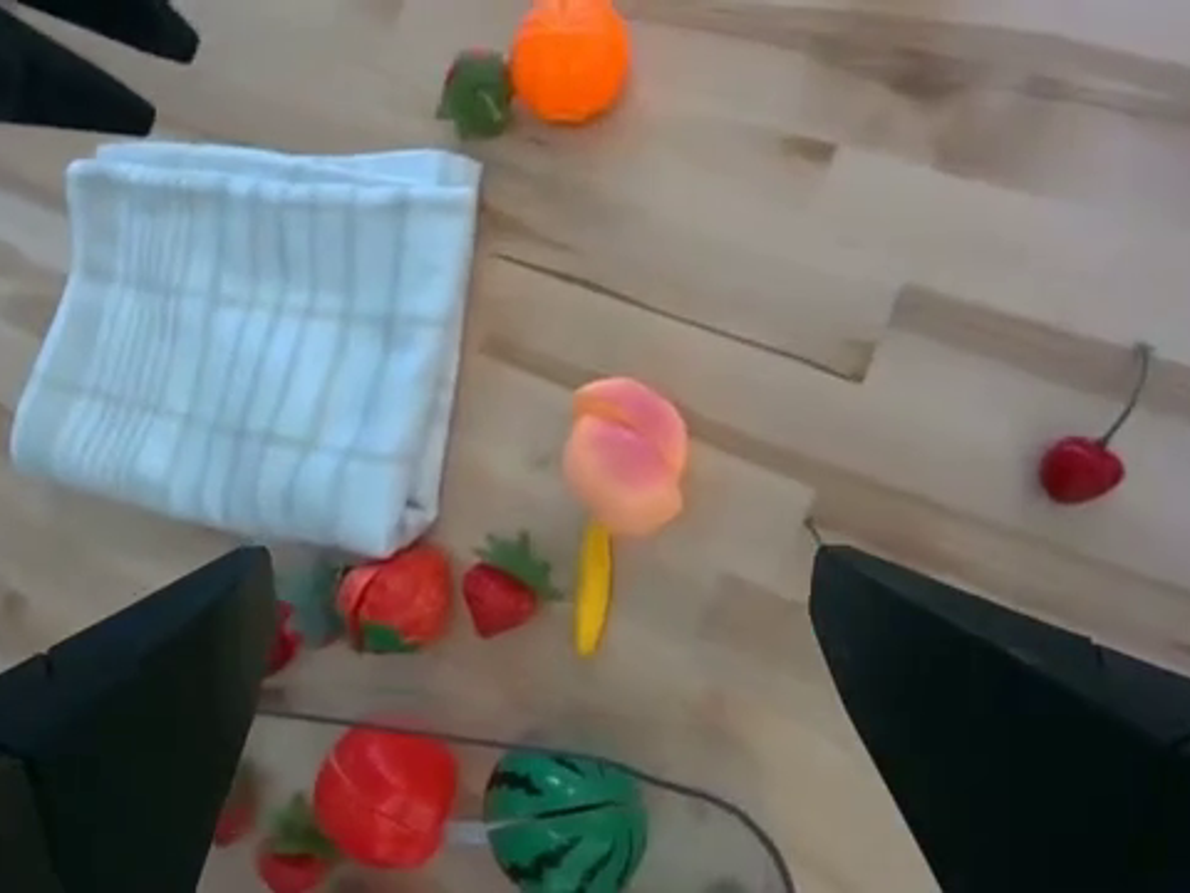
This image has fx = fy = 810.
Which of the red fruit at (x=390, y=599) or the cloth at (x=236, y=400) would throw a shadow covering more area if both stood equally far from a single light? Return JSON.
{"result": "the cloth"}
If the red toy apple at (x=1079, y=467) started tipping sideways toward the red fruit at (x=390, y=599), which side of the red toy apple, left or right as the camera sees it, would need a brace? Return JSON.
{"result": "left"}
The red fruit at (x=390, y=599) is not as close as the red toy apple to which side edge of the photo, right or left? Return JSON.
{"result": "right"}
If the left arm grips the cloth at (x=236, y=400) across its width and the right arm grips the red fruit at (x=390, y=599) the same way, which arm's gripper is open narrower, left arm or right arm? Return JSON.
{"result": "right arm"}
